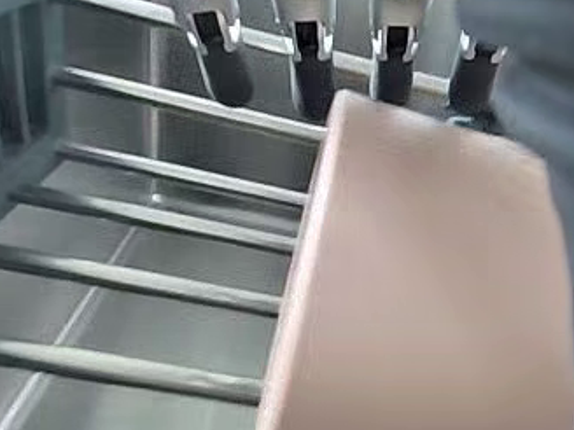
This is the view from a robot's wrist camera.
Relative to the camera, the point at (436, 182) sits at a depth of 9.2 cm.
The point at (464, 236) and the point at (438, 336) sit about 1.8 cm from each other.
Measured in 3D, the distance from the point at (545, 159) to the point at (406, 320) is 3.4 cm.
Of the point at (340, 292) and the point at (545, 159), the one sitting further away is the point at (340, 292).
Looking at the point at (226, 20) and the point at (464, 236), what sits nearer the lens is the point at (464, 236).
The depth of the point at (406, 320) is 7.8 cm.
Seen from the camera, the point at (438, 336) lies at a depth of 7.8 cm.
